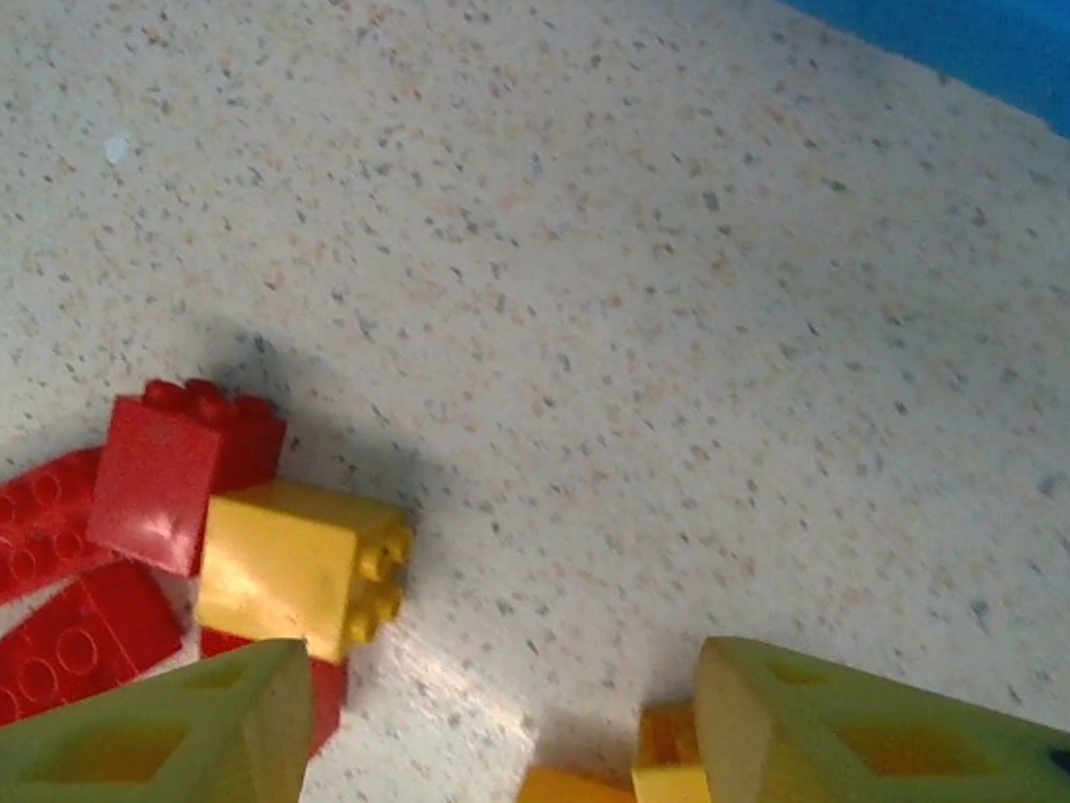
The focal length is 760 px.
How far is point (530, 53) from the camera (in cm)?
18.9
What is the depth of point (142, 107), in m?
0.215
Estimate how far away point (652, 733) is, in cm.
17.6
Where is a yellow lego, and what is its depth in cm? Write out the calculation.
Position in the image: (298, 568)
Endpoints: (205, 548), (401, 591)
Size in the image = √((401 - 205)² + (591 - 548)²) = 201 px
True size ≈ 4.9 cm
Depth = focal length · true size / size in the image = 760 · 4.9 / 201 = 18.5 cm
